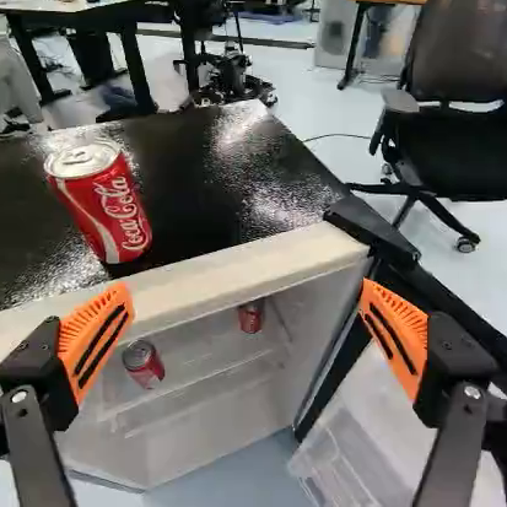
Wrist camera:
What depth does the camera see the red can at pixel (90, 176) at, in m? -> 0.206 m
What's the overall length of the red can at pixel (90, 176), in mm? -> 103 mm
